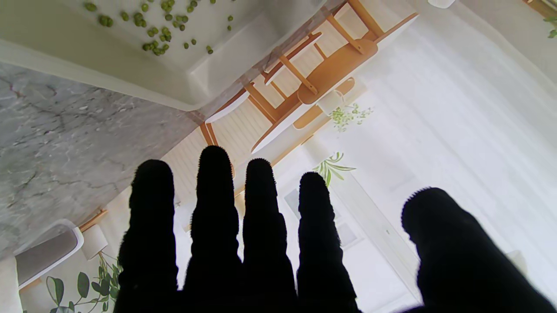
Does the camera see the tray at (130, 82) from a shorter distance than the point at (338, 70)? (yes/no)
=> yes
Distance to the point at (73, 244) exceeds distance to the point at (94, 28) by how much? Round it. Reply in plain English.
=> The depth gap between the point at (94, 28) and the farther point at (73, 244) is 42 cm.
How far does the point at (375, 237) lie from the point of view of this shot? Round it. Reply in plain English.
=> The distance from the camera to the point at (375, 237) is 44 cm.
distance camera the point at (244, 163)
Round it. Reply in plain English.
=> The distance between the lens and the point at (244, 163) is 53 cm.
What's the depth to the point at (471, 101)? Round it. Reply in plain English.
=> From the look of it, the point at (471, 101) is 41 cm from the camera.
